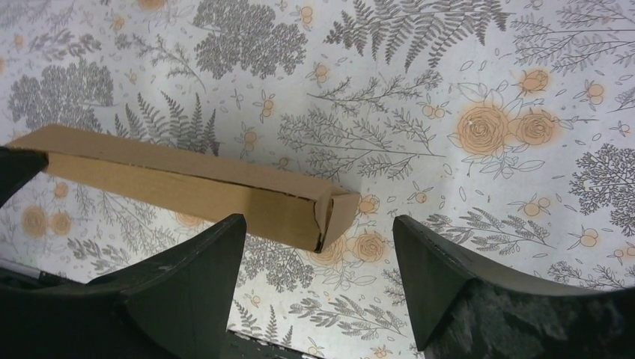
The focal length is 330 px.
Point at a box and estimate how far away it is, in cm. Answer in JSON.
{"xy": [298, 209], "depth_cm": 17.5}
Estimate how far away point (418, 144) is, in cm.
28.7
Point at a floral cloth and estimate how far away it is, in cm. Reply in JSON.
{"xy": [448, 104], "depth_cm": 28.2}
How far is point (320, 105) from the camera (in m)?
0.31
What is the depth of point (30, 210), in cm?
38.8
